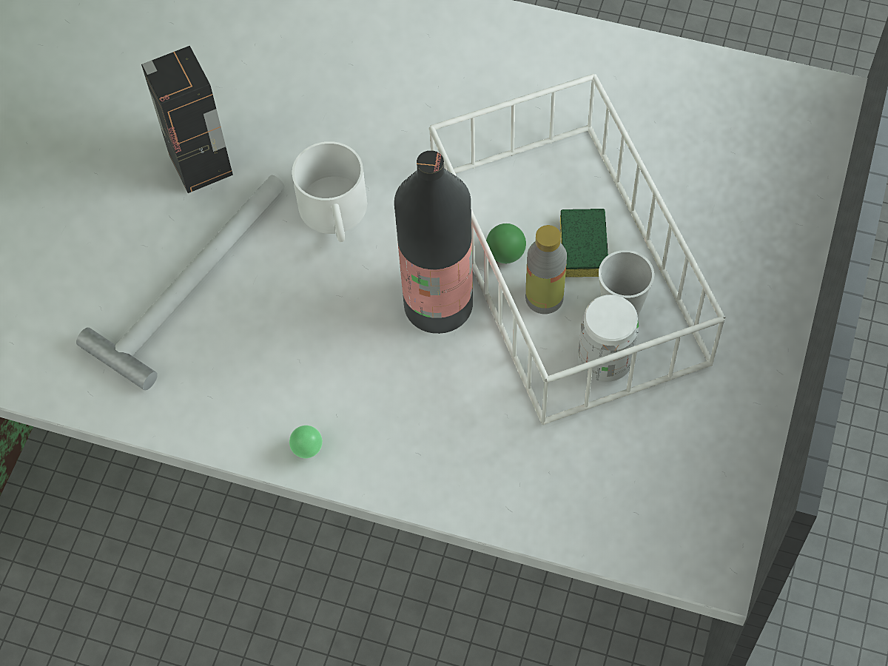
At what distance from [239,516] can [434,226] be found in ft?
3.610

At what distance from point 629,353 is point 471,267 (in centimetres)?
22.3

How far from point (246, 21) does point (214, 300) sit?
458 mm

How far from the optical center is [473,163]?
2080 mm

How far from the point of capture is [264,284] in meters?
2.010

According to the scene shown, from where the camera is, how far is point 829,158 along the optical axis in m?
2.082

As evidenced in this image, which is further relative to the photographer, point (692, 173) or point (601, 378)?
point (692, 173)

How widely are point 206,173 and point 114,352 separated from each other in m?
0.283

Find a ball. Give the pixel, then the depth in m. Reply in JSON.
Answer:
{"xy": [506, 243], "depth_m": 1.975}

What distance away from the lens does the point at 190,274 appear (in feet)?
6.532

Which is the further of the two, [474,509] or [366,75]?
[366,75]

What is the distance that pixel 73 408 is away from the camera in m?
1.931

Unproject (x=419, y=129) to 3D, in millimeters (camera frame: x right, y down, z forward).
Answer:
(-33, -275, 2122)

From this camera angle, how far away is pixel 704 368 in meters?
1.930

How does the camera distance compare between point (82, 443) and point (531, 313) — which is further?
point (82, 443)

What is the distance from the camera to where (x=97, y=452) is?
2.776 meters

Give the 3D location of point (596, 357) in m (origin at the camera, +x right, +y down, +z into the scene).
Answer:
(0.183, 0.030, 1.877)

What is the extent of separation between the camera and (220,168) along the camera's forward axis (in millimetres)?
2068
